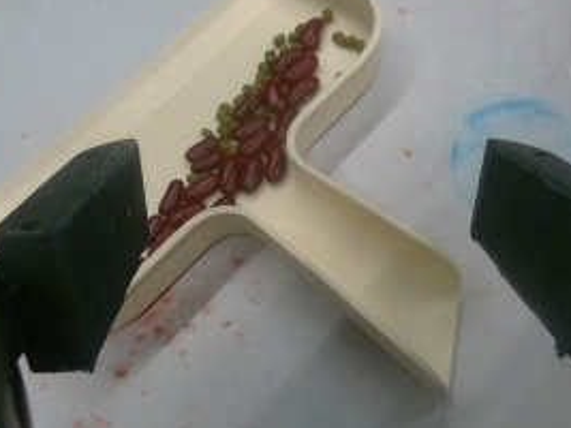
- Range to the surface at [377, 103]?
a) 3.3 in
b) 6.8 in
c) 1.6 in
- b
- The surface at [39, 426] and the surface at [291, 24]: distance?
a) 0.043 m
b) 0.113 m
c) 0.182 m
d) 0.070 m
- c
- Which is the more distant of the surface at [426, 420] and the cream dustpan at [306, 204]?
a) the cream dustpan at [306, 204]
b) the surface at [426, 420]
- a
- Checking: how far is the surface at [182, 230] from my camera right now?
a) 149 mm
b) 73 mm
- a
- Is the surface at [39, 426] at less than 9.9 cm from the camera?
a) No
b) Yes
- a
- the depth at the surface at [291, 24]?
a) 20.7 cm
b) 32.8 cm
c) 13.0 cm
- a
